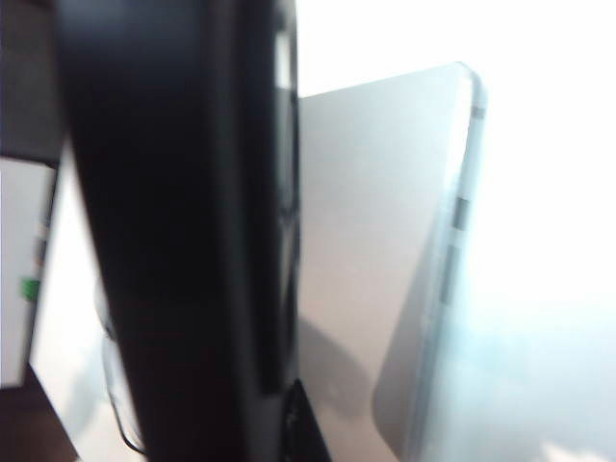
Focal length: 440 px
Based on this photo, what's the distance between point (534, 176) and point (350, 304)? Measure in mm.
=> 103
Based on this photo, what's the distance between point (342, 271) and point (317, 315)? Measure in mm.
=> 30
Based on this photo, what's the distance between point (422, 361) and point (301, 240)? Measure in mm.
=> 102
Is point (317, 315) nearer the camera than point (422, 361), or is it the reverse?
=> point (422, 361)
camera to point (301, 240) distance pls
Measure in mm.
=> 259
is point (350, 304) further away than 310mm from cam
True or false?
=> false
